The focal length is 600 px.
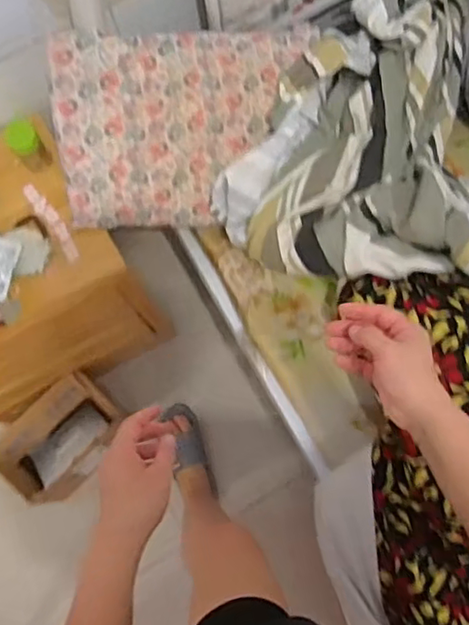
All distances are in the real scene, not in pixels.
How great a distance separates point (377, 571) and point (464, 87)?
0.894m

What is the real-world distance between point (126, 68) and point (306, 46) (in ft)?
1.115

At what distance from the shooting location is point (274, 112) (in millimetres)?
1082

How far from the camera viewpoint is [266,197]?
1.078 metres

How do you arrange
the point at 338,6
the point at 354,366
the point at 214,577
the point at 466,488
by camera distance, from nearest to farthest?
the point at 466,488 < the point at 354,366 < the point at 214,577 < the point at 338,6

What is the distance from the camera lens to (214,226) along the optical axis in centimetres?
115.8

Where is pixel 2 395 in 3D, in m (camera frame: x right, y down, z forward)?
(-0.505, 0.183, 1.329)

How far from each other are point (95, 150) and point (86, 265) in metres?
0.197

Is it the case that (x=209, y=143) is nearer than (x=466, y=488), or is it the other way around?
(x=466, y=488)

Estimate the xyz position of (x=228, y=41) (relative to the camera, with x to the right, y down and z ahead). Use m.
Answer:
(-0.008, -0.469, 1.089)

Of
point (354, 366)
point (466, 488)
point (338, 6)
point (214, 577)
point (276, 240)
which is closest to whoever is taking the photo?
point (466, 488)

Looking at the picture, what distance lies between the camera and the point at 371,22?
1.147m

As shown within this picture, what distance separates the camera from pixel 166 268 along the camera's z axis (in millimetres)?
1618

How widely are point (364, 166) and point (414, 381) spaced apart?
0.694 m

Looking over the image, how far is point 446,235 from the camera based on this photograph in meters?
0.938

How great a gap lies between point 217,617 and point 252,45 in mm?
927

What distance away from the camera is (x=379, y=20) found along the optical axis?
3.721ft

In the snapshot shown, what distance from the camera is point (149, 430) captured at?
1.955 ft

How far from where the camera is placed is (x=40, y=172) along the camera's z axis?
115.4 cm

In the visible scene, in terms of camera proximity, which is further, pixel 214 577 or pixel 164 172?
pixel 164 172

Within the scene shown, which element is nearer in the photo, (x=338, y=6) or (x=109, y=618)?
(x=109, y=618)

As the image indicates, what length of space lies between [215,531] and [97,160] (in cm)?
63.0

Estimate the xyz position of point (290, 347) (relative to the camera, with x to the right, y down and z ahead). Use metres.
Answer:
(0.104, 0.066, 1.094)
